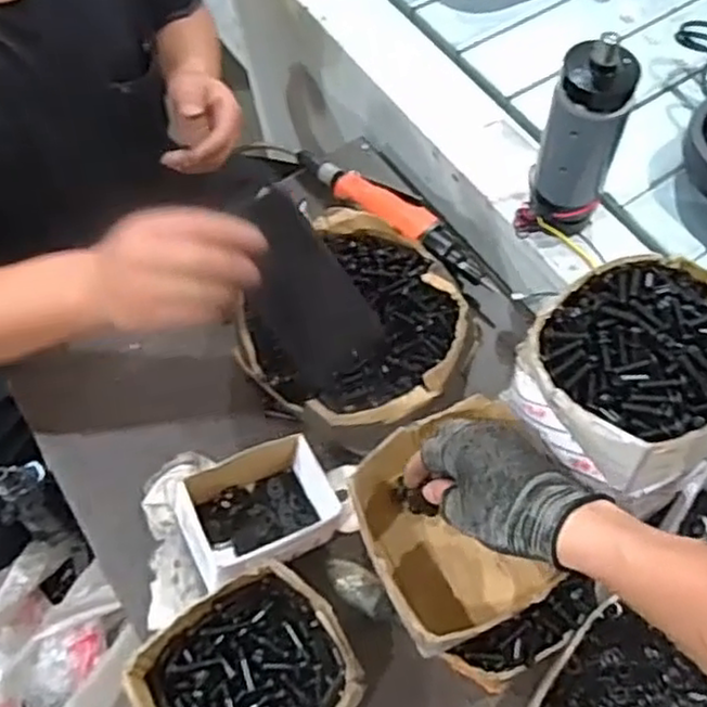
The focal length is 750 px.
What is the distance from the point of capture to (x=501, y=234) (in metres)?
0.82

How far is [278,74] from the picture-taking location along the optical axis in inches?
47.44

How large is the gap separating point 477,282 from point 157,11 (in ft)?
1.73

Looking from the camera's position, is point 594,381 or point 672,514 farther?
point 672,514

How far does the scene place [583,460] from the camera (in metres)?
0.57

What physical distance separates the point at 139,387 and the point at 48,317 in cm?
16.1

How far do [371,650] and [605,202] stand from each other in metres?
0.51

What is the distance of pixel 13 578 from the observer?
1157 millimetres

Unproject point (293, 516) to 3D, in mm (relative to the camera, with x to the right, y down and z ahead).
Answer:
(-51, 146, 722)

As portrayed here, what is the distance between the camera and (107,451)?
78.7 cm

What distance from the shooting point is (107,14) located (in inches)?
34.08

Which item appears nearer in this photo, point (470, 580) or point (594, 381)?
point (594, 381)

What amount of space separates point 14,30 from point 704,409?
0.74 metres

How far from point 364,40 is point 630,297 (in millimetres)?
570

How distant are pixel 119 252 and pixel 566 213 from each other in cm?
43.4

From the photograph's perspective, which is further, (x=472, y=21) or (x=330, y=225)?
(x=472, y=21)

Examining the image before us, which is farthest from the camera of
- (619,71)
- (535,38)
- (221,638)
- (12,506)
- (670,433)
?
(535,38)

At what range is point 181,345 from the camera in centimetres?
84.5

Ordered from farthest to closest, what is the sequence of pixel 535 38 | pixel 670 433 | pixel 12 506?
pixel 535 38
pixel 12 506
pixel 670 433

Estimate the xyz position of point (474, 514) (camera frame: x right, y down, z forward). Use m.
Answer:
(0.081, 0.105, 0.506)

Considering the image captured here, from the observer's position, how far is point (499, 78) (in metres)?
0.89

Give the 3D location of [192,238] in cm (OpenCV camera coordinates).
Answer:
(-12.6, -9.4, 61.6)

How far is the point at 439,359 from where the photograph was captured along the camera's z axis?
0.72 metres
